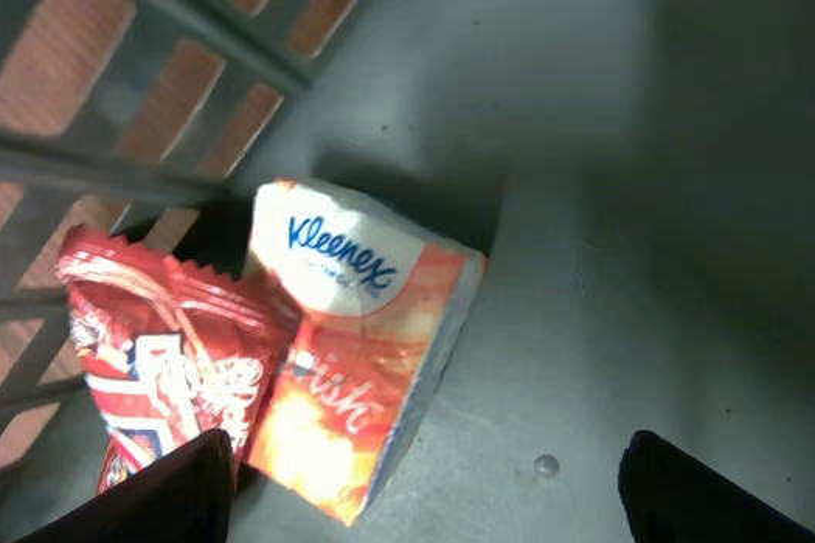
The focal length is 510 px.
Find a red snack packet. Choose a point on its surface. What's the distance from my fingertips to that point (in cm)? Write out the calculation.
Where the fingertips would meet: at (420, 458), depth ≈ 9.5 cm
Red snack packet: at (180, 338), depth ≈ 10.9 cm
Ahead = object depth - fingertip depth = 10.9 - 9.5 = 1.4 cm
Right of the fingertips ≈ -5.2 cm
Down from the fingertips ≈ -2.1 cm
Straight-line distance = √(ahead² + right² + down²) = √(1.4² + (-5.2)² + (-2.1)²) = 5.8 cm
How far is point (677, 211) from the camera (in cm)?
12.7
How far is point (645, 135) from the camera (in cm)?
12.6
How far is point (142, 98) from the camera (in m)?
0.091
